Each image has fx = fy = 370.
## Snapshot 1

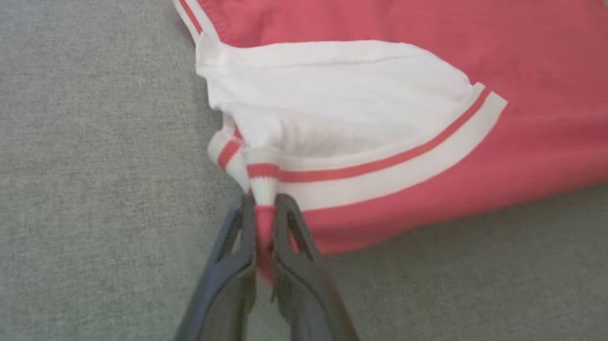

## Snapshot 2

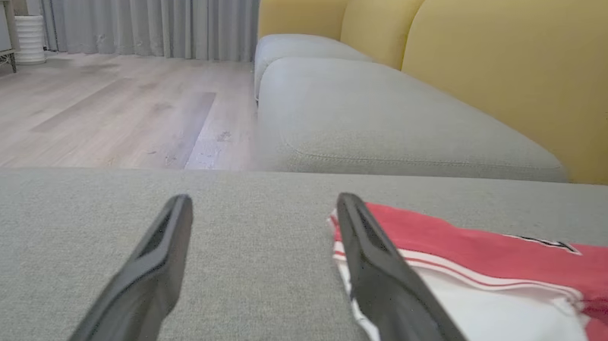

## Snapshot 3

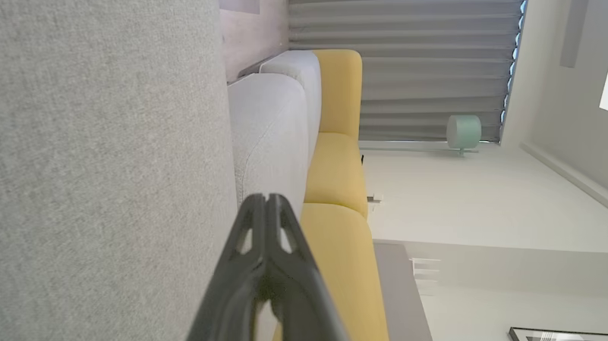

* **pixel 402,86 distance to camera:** 3.649m
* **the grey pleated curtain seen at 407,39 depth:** 3.503m
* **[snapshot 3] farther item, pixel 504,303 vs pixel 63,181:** pixel 504,303
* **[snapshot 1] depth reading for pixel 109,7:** 0.198m
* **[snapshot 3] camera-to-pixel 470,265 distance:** 2.073m
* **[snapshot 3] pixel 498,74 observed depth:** 3.574m
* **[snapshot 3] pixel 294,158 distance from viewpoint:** 1.080m
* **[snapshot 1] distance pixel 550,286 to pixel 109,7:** 0.268m
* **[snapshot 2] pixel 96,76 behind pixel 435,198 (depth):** 2.039m
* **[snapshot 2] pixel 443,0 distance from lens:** 1.396m
